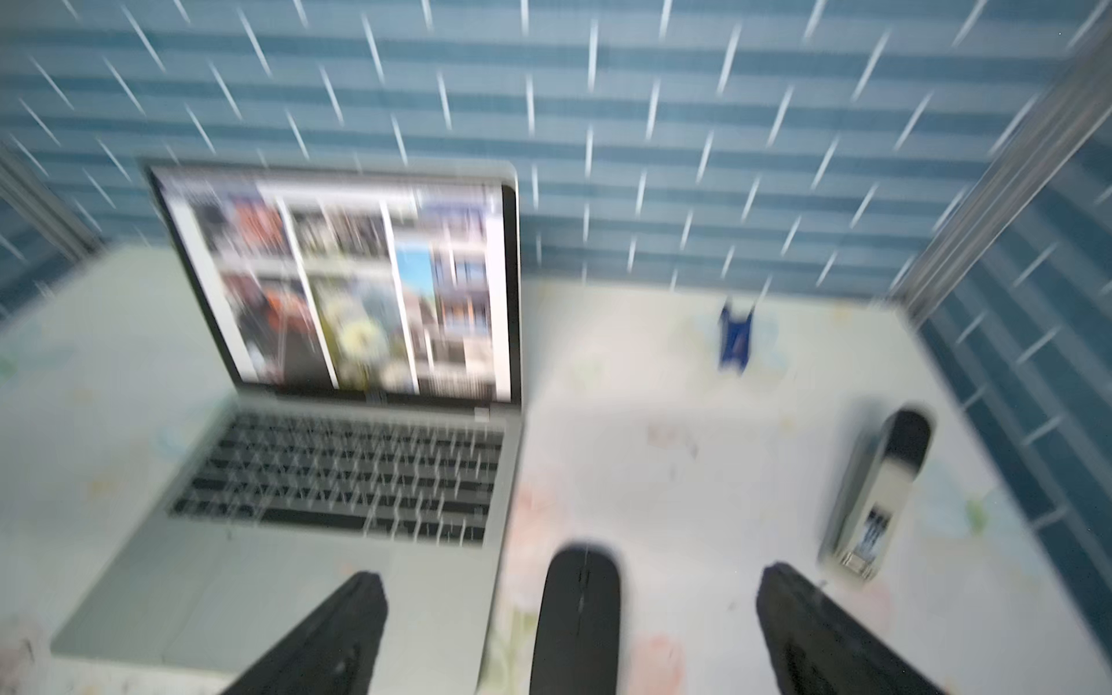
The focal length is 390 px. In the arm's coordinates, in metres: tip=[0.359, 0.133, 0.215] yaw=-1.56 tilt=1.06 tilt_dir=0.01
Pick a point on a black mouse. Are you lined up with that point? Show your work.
Black mouse: at (581, 604)
Where the gripper would land if lowered vertically: (563, 622)
Error right in the image ~ 0.013 m
Error up in the image ~ 0.011 m
Image right, in the arm's axes = (cos(yaw), sin(yaw)) = (cos(-1.56), sin(-1.56)) = (0.011, -1.000)
Image up, in the arm's axes = (-sin(yaw), cos(yaw)) = (1.000, 0.011)
Move = error right * image right + error up * image up = 0.013 * (0.011, -1.000) + 0.011 * (1.000, 0.011) = (0.011, -0.013) m
Target = tip + move = (0.359, 0.133) + (0.011, -0.013) = (0.370, 0.120) m
Distance to move = sqrt(0.011**2 + (-0.013)**2) = 0.017 m
Lined up (within 0.02 m)? 0.017 < 0.02, so yes
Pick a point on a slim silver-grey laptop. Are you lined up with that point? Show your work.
Slim silver-grey laptop: at (349, 469)
Where the gripper would land if lowered vertically: (563, 622)
Error right in the image ~ -0.201 m
Error up in the image ~ 0.112 m
Image right, in the arm's axes = (cos(yaw), sin(yaw)) = (cos(-1.56), sin(-1.56)) = (0.011, -1.000)
Image up, in the arm's axes = (-sin(yaw), cos(yaw)) = (1.000, 0.011)
Move = error right * image right + error up * image up = -0.201 * (0.011, -1.000) + 0.112 * (1.000, 0.011) = (0.110, 0.202) m
Target = tip + move = (0.359, 0.133) + (0.110, 0.202) = (0.469, 0.335) m
Distance to move = sqrt(0.110**2 + 0.202**2) = 0.230 m
Lined up (within 0.02 m)? 0.230 >= 0.02, so no
